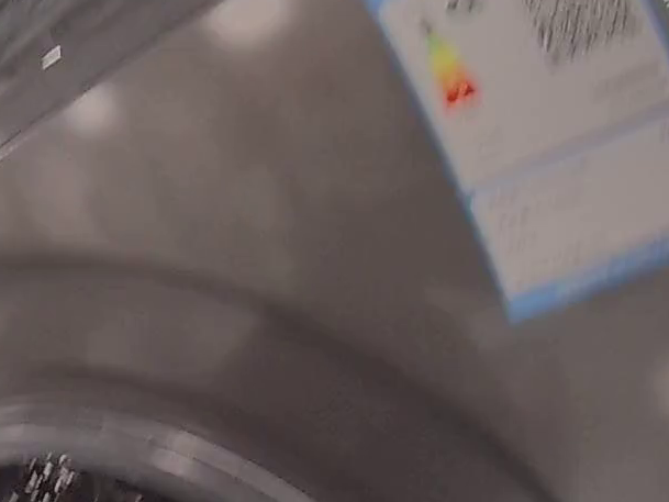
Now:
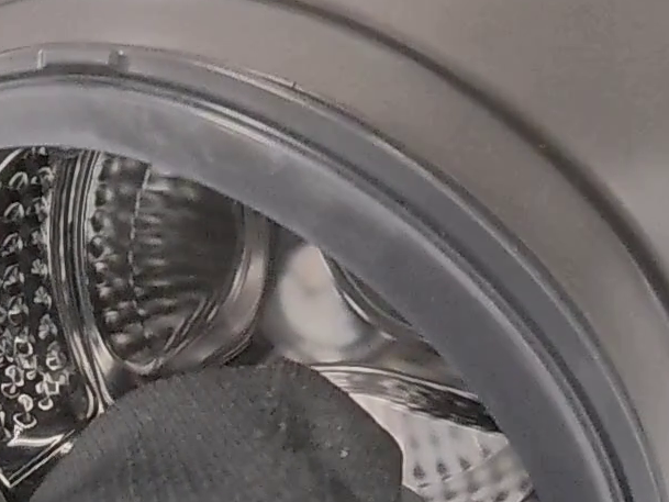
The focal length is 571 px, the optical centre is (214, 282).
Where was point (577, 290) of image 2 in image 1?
out of view
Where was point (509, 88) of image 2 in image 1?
[357, 475]
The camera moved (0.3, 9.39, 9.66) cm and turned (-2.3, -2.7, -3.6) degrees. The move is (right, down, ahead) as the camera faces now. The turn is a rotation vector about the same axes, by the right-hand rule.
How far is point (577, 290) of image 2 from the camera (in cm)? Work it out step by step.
In image 1: out of view, so can't triangulate
Depth by eye: about 9.1 cm
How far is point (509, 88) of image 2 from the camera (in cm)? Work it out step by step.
In image 1: (357, 475)
Lens distortion: too large to triangulate
Depth by eye: about 8.8 cm
